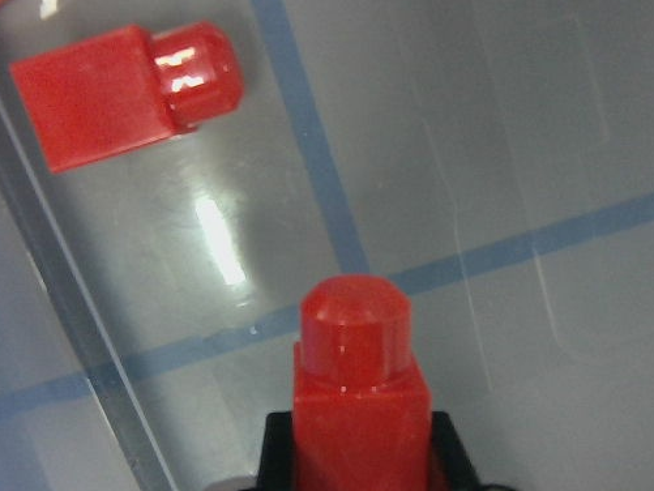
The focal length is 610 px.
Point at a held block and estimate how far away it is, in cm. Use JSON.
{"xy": [362, 439], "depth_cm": 13.1}
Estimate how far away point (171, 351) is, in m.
0.214
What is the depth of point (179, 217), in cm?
20.4
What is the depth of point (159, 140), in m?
0.164
